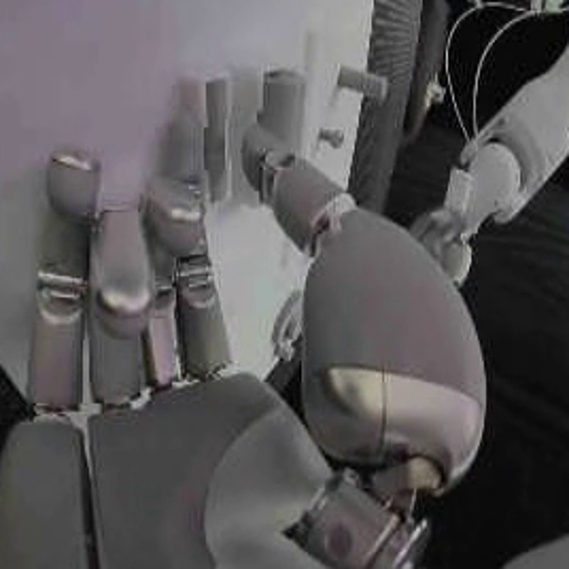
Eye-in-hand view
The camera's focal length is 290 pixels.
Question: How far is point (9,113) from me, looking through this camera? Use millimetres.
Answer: Point (9,113) sits about 53 millimetres away.

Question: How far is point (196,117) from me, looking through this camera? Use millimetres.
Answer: Point (196,117) sits about 119 millimetres away.

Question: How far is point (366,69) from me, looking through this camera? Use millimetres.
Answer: Point (366,69) sits about 293 millimetres away.

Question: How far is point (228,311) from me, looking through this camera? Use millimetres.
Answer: Point (228,311) sits about 220 millimetres away.

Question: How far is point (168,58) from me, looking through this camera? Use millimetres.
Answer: Point (168,58) sits about 94 millimetres away.

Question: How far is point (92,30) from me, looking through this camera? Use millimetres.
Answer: Point (92,30) sits about 64 millimetres away.

